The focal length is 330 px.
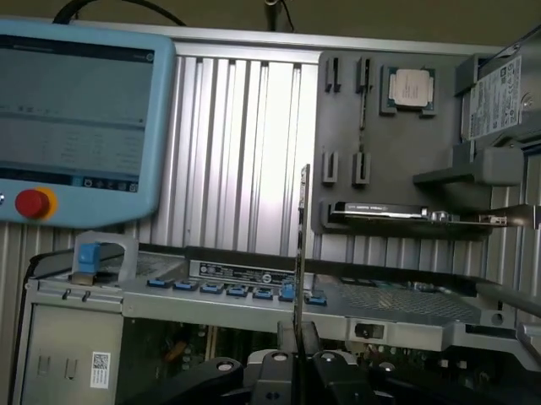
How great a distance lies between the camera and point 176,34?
1.330ft

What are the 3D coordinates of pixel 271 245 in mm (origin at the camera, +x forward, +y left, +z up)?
(398, -2, -47)

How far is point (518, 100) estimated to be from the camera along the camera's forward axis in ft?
0.954

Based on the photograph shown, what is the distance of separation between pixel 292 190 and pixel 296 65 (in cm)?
15.4

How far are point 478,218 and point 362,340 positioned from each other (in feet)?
0.628

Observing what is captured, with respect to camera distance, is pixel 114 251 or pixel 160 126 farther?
pixel 160 126

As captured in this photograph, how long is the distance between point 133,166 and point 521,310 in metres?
0.396

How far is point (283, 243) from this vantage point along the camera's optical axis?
0.397m

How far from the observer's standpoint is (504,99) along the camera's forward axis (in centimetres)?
30.9

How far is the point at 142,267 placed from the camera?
1.043 feet

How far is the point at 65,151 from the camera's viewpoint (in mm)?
373

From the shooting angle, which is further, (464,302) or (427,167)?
(427,167)

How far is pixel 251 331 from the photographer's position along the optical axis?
1.236 ft

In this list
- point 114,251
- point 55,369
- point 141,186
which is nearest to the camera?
point 55,369

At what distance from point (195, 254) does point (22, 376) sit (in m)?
0.189

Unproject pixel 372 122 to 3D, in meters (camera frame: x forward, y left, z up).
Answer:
(0.391, -0.121, 0.099)

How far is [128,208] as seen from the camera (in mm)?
365

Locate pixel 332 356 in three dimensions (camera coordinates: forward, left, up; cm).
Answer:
(11.1, -2.1, -5.0)

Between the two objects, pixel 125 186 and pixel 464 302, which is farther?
pixel 125 186

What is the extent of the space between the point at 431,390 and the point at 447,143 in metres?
0.364

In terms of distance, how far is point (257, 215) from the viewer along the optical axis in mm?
401

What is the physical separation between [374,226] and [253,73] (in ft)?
0.768

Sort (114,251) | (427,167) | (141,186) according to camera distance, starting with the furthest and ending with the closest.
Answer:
(427,167) → (141,186) → (114,251)
